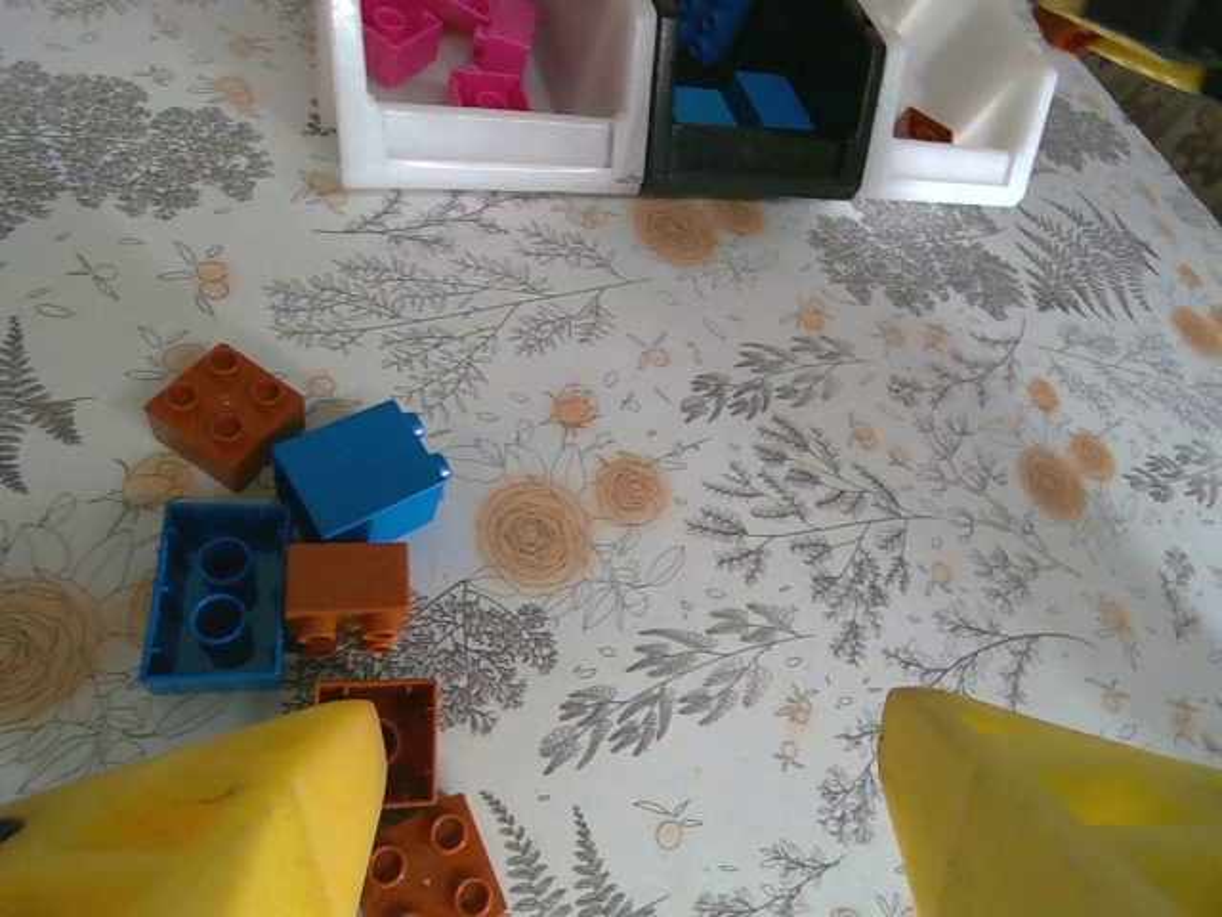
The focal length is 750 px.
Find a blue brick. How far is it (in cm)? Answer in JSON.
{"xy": [774, 106], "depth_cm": 36.5}
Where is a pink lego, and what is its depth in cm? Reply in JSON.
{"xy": [503, 42], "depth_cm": 32.1}
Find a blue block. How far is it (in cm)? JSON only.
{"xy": [214, 639], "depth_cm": 19.0}
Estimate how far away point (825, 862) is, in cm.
23.8
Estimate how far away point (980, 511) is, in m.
0.334
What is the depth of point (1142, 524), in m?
0.368
